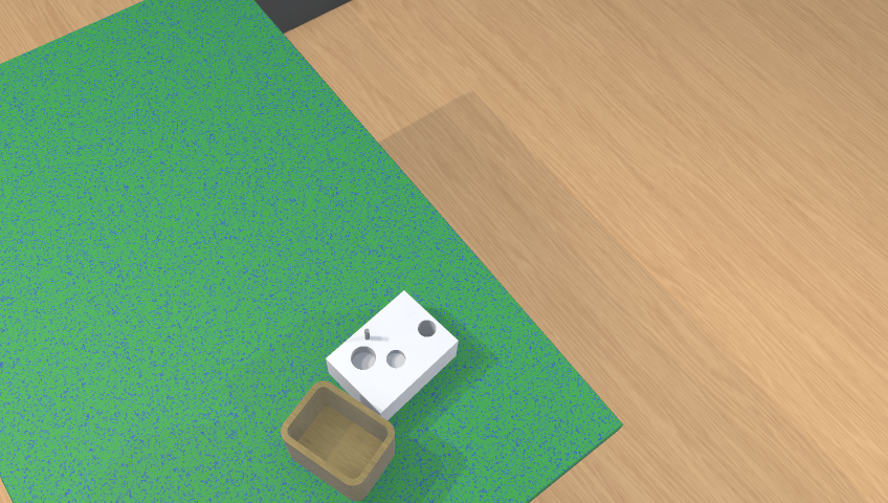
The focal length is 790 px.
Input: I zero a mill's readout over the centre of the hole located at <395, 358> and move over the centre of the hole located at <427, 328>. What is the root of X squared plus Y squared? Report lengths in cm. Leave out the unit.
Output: 6.3
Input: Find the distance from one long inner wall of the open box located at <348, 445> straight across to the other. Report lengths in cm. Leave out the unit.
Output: 7.7
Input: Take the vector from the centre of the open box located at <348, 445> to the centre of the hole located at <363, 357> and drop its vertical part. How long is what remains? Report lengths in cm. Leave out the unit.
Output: 11.5
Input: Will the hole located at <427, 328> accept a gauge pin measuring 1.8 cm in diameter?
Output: yes
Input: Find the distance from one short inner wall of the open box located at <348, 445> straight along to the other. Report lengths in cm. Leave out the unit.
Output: 11.1
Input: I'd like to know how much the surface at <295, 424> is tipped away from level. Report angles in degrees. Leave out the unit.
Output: 89
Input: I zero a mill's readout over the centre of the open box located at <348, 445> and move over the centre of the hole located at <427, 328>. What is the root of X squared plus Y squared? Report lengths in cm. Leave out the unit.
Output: 19.4
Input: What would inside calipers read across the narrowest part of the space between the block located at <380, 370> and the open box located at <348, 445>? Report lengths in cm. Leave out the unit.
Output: 1.0
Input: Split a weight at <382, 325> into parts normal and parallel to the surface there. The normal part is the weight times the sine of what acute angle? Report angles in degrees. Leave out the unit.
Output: 90
